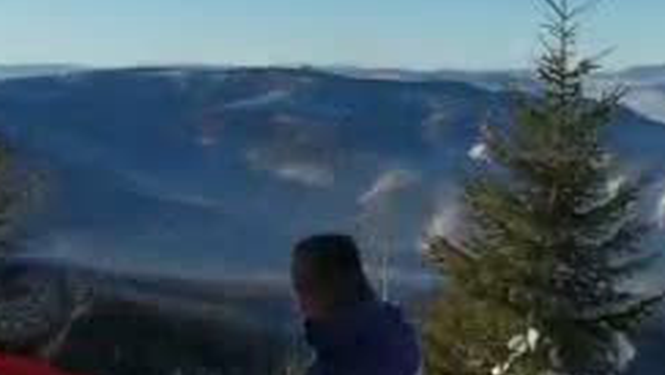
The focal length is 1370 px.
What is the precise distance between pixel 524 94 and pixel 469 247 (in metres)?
2.29

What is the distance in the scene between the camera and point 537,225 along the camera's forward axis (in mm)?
18175

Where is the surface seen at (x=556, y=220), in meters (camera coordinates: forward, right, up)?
(18.26, 3.02, -0.43)

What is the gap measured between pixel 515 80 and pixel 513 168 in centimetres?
237

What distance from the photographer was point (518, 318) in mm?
18495

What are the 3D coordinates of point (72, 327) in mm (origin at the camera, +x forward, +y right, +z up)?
(4344, -804, -437)

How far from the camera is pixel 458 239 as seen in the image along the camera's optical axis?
19.5 metres

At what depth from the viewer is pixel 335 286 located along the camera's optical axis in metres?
4.65

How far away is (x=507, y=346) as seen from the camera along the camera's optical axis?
61.7 ft

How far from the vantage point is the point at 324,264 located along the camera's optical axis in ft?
15.2

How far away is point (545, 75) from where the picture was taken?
19168 mm

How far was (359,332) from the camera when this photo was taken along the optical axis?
4.67 metres

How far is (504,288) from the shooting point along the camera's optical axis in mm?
18605

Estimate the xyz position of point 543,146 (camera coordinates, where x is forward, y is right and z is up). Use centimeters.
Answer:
(1829, 283, 56)

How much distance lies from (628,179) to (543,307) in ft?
7.96

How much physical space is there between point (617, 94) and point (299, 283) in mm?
14882
